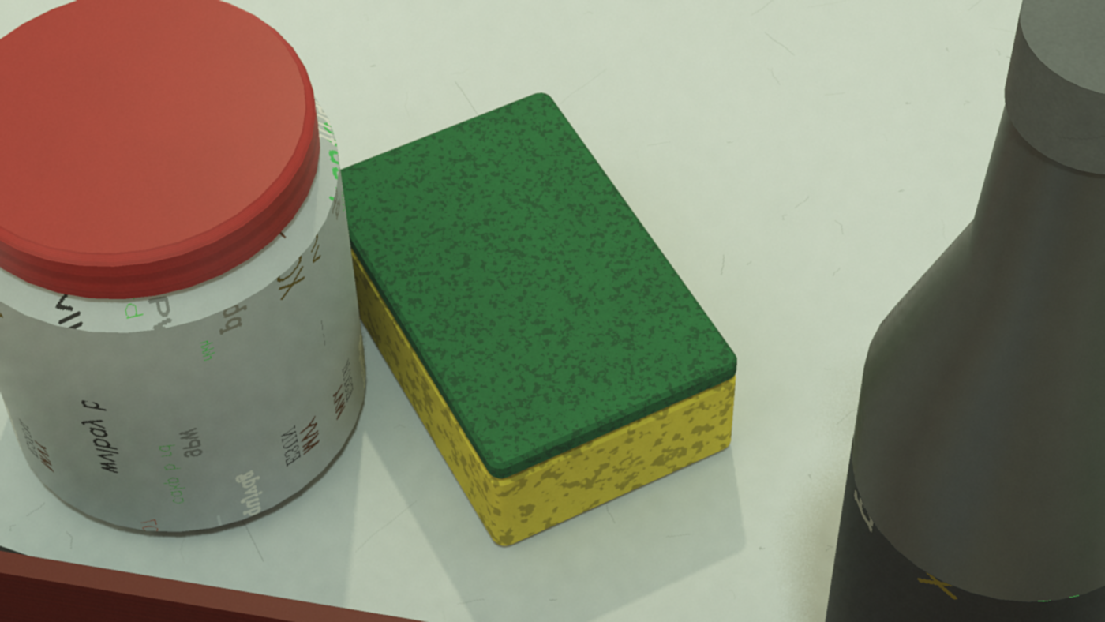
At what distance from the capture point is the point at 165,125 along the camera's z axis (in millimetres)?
509

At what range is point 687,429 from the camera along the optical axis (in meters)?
0.56

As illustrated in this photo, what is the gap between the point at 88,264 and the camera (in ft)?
1.60

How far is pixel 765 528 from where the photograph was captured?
0.57 meters

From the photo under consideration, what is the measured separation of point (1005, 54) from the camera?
0.66 metres

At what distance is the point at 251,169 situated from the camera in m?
0.50

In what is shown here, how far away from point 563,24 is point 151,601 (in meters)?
0.26

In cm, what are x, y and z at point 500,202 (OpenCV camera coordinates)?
(-1.3, -2.7, 58.4)

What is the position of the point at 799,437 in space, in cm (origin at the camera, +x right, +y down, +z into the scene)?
(6.2, 3.2, 58.3)

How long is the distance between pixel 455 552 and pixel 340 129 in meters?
0.14

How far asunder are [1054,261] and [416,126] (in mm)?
306

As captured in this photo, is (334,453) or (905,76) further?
(905,76)

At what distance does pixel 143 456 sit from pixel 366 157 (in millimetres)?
137

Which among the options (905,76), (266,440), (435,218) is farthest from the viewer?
(905,76)

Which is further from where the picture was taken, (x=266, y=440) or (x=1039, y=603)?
(x=266, y=440)

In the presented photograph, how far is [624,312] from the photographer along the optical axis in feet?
1.84

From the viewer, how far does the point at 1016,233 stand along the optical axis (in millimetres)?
370

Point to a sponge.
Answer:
(533,318)
